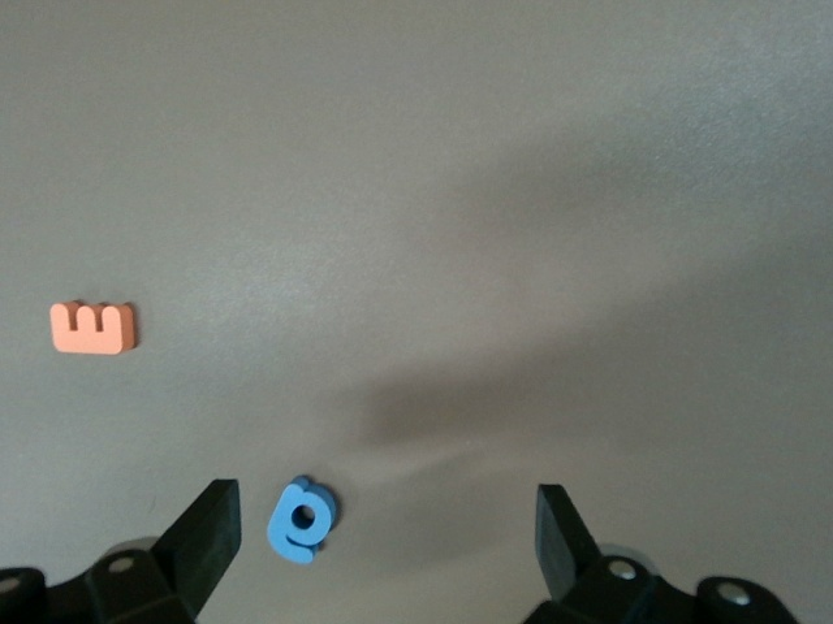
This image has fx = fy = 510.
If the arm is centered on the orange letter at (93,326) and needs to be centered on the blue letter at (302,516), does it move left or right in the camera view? Right.
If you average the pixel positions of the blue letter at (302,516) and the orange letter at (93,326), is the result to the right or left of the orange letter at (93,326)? Right.
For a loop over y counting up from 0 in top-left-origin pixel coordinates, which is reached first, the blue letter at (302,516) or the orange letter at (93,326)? The orange letter.
